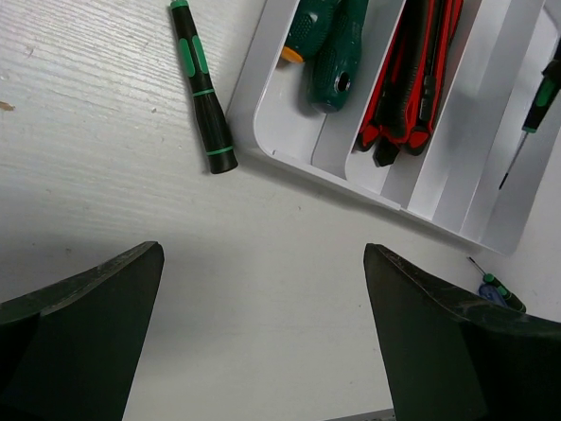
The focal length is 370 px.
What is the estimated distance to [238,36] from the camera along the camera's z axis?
23.0cm

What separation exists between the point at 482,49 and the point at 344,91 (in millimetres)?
202

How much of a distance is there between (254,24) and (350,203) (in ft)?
0.502

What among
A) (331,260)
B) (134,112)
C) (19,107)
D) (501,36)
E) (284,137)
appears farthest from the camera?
(501,36)

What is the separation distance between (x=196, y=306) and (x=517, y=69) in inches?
13.51

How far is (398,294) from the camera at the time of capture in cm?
10.9

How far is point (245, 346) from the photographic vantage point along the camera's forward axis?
0.918 ft

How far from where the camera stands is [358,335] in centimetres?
34.3

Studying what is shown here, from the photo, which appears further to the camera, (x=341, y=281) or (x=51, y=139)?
(x=341, y=281)

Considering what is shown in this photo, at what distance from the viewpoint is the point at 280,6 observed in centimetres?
21.2

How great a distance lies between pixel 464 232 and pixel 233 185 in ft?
0.894

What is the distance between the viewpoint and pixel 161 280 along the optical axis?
0.772 ft

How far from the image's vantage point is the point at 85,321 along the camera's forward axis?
0.092 meters

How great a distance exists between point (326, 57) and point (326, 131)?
0.052 m

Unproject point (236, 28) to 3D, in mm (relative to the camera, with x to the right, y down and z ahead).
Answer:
(-27, -113, 228)

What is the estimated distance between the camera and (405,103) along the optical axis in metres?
0.264

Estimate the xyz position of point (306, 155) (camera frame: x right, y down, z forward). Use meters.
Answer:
(0.019, -0.040, 0.271)

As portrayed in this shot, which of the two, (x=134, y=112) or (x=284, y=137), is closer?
(x=134, y=112)

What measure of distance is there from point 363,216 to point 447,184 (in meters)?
0.104

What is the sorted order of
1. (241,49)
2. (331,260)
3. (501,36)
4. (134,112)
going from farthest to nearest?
(501,36), (331,260), (241,49), (134,112)

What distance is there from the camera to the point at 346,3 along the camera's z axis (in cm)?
24.0

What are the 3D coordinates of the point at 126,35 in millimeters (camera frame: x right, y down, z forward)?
(-83, -95, 197)

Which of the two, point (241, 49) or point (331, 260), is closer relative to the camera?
point (241, 49)
